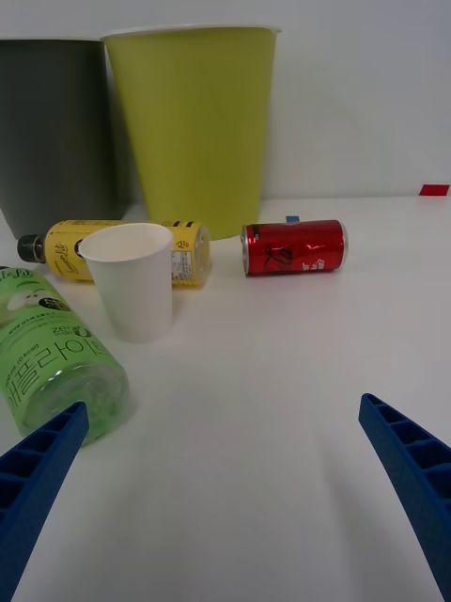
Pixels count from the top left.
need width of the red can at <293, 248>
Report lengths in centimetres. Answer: 5.5
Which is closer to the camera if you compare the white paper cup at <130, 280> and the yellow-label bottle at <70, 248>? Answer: white paper cup
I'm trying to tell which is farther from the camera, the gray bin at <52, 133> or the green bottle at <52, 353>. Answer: gray bin
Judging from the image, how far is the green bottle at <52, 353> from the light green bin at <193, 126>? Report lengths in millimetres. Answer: 306
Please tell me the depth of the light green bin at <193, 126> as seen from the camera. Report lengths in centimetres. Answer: 40.4
